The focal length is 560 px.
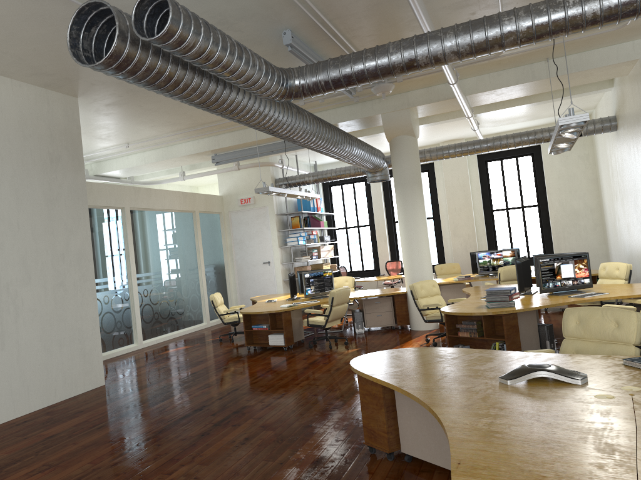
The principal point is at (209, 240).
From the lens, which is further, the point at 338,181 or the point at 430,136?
the point at 338,181

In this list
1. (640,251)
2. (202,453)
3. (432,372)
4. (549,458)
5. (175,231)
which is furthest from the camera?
(175,231)

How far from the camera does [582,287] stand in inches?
309

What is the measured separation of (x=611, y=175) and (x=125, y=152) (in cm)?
1092

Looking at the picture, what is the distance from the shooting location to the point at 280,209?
15392mm

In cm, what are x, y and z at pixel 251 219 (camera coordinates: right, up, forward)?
(116, 56, 1541)

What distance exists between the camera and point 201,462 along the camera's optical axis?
189 inches

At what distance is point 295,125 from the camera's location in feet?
24.8

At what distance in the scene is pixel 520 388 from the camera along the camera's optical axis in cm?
346

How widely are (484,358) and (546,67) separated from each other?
697 centimetres

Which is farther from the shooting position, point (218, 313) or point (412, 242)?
point (218, 313)

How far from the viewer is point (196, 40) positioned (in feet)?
14.2

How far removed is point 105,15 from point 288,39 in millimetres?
2869

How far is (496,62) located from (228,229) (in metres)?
8.29

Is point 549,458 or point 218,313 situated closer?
point 549,458

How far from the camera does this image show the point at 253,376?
7964 mm

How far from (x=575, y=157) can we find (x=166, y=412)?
13.8m

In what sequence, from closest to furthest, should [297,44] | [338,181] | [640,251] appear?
1. [297,44]
2. [640,251]
3. [338,181]

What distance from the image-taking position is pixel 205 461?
4802 millimetres

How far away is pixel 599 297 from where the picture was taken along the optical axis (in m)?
7.10

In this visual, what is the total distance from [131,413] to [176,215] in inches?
299

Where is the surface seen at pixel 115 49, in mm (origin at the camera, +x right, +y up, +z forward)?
(-720, 1464, 4249)

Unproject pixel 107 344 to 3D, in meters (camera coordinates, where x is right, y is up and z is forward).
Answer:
(-2.03, -2.08, 11.01)
